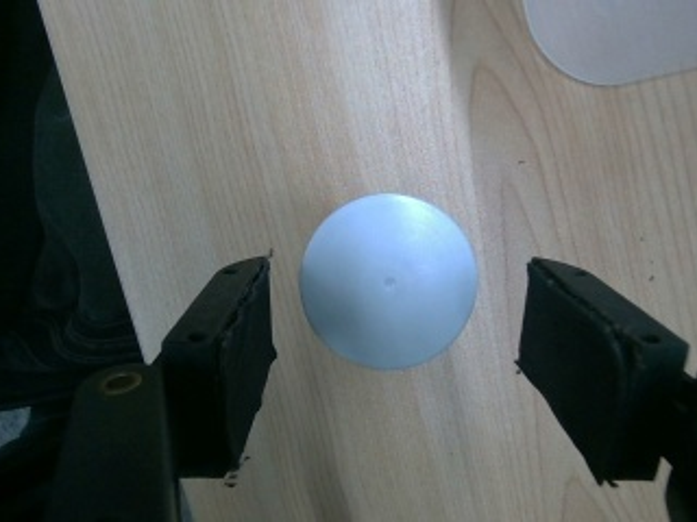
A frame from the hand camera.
Estimate the real-world distance between the surface at 471,499 and the pale cap at 388,281.
Answer:
10.7 cm.
Is the distance from the camera to the pale cap at 388,281 smaller than the distance from the camera to the surface at 216,94? Reply YES or NO.
Answer:
YES.
what depth is the surface at 347,466 at
Answer:
16.7 cm.
